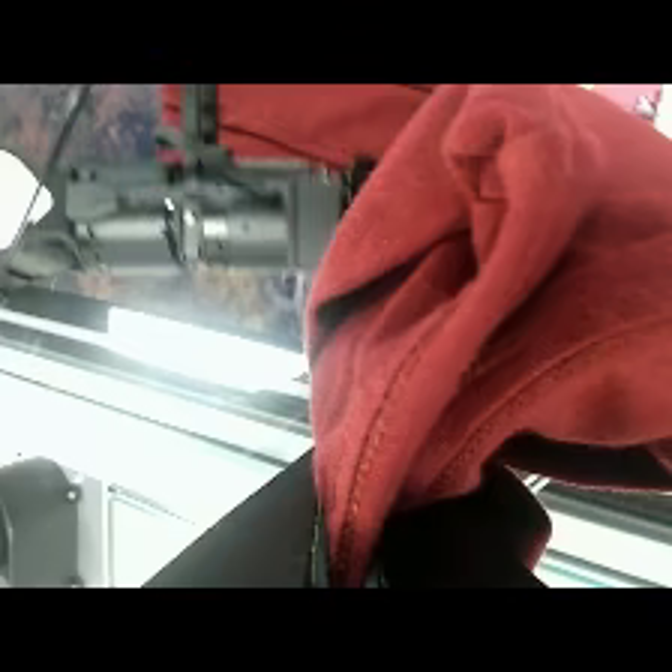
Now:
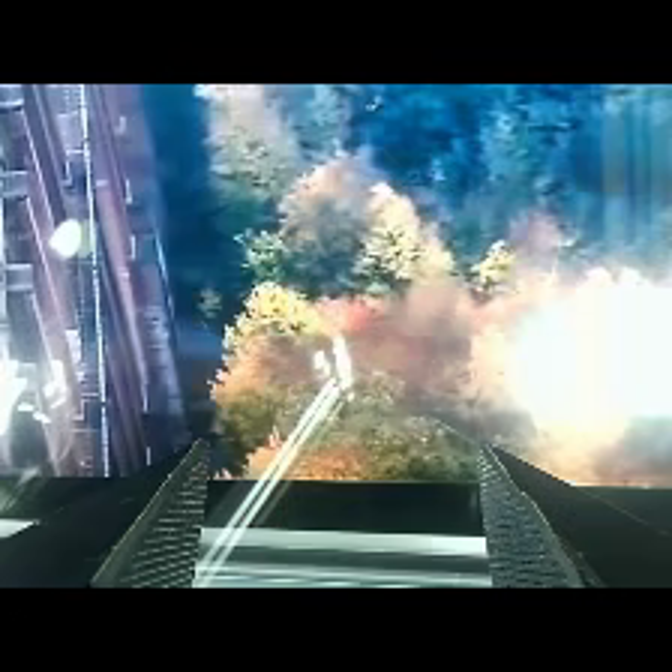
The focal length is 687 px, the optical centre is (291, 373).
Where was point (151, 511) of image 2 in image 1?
on the gripper
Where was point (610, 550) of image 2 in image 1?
on the gripper
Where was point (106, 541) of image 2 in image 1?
on the gripper
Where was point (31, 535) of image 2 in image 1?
on the gripper
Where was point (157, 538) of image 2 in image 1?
on the gripper
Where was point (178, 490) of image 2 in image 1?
on the gripper
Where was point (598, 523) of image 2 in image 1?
on the gripper
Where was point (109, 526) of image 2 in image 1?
on the gripper
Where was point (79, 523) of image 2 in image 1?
on the gripper
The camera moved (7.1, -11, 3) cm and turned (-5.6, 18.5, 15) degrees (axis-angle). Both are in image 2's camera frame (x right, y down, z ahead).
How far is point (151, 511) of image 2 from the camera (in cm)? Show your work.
In image 1: it moves with the camera, so can't triangulate
Depth by eye ≈ 14.3 cm
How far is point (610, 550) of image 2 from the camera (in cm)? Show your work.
In image 1: it moves with the camera, so can't triangulate
Depth by eye ≈ 11.8 cm
